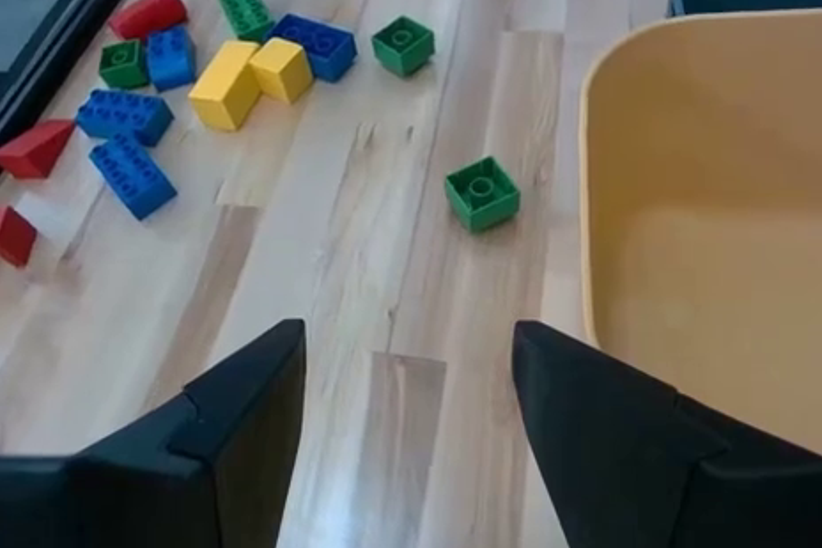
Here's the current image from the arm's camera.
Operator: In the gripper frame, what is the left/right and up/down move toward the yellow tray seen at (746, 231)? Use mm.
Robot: 189 mm to the right, then 35 mm down
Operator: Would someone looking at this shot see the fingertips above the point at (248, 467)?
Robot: yes
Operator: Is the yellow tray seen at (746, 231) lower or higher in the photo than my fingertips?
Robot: higher
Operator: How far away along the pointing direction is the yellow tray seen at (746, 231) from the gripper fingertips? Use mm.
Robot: 184 mm
